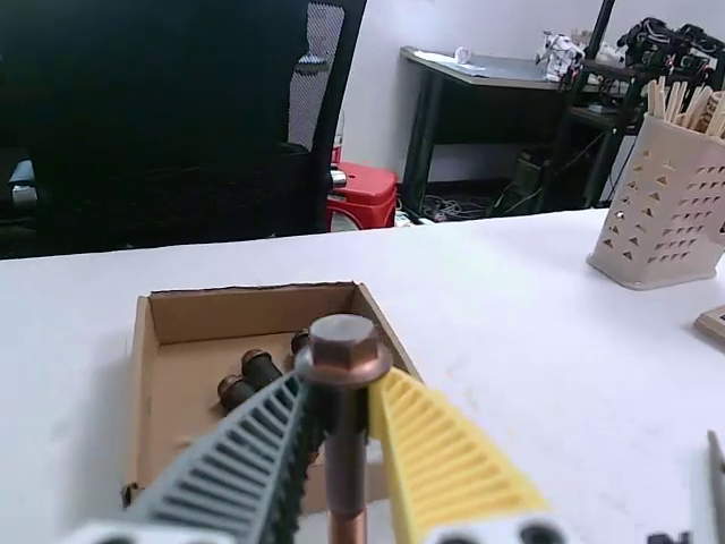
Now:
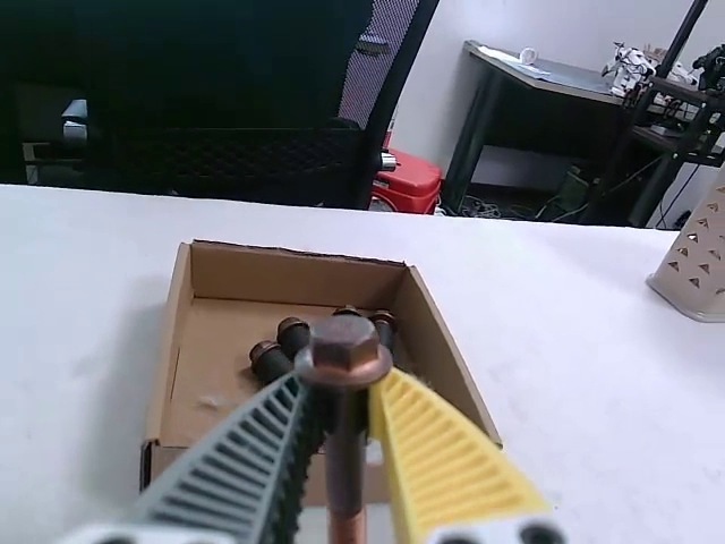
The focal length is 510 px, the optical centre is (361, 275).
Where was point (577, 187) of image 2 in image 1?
[529, 172]
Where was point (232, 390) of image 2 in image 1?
[205, 426]
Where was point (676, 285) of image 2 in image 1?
[613, 260]
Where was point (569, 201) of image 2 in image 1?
[524, 186]
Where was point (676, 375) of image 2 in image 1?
[618, 346]
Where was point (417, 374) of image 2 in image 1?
hidden
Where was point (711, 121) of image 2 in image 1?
[642, 94]
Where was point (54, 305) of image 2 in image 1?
[24, 375]
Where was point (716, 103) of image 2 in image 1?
[643, 77]
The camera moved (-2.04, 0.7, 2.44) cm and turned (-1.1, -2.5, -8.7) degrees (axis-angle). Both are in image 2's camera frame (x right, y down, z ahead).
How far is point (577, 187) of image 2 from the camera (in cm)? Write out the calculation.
Same point in image 1: (529, 172)
Lens distortion: small
Corrected for the turn = (529, 172) rotated by (1.1, 2.5, 8.7) degrees = (569, 189)
Shift in x = 569 - 577 = -8 px, too small to triangulate
Estimated depth ≈ 211.4 cm
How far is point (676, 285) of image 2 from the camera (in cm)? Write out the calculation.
Same point in image 1: (613, 260)
Lens distortion: small
Corrected for the turn = (613, 260) rotated by (1.1, 2.5, 8.7) degrees = (641, 291)
Shift in x = 641 - 676 = -35 px
Pixels from centre = 641 - 361 = 280 px
Depth = (focal length × move right - pixels from centre × move ahead) / shift = (510 × (-2.04) - 280 × 2.44) / (-35) = (-1040.4 - 683.2) / (-35) = -1723.6 / (-35) = 49.2 cm
